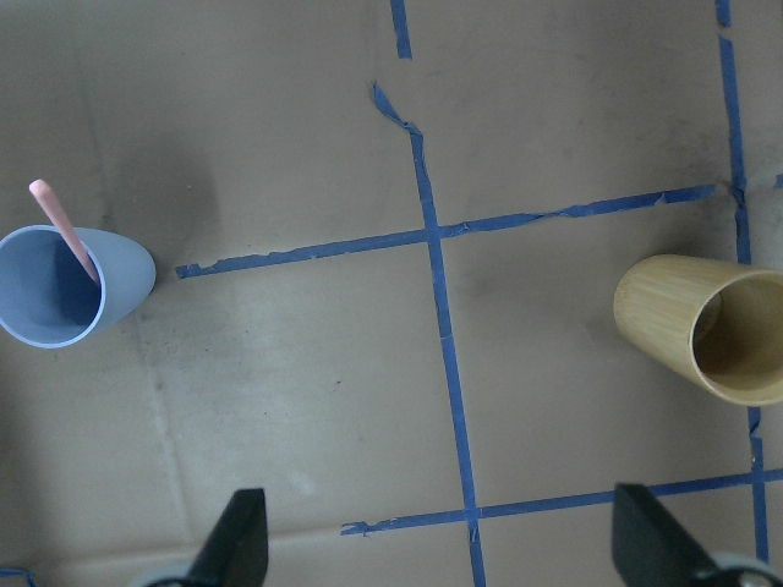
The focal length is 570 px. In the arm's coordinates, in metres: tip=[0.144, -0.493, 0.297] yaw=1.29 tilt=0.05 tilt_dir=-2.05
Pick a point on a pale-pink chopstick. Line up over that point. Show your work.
Pale-pink chopstick: at (42, 192)
Going straight down, the gripper lands at: (428, 333)
Gap right in the image ≈ -0.206 m
Gap up in the image ≈ 0.104 m
Image right, in the arm's axes = (cos(yaw), sin(yaw)) = (cos(1.29), sin(1.29)) = (0.277, 0.961)
Image up, in the arm's axes = (-sin(yaw), cos(yaw)) = (-0.961, 0.277)
Move = gap right × image right + gap up × image up = -0.206 × (0.277, 0.961) + 0.104 × (-0.961, 0.277) = (-0.157, -0.169) m
Target = tip + move = (0.144, -0.493) + (-0.157, -0.169) = (-0.013, -0.662) m
Distance to move = √((-0.157)² + (-0.169)²) = 0.231 m
Lined up before moving (within 0.02 m)? 0.231 ≥ 0.02, so no
